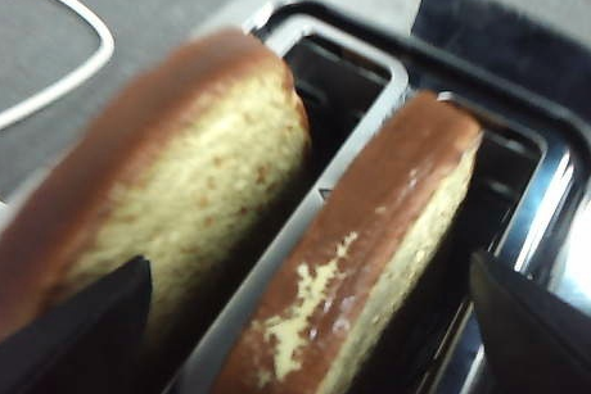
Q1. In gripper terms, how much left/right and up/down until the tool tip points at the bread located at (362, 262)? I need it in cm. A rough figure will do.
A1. Right by 1 cm and up by 1 cm

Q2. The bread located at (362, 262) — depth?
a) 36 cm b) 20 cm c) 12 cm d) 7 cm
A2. c) 12 cm

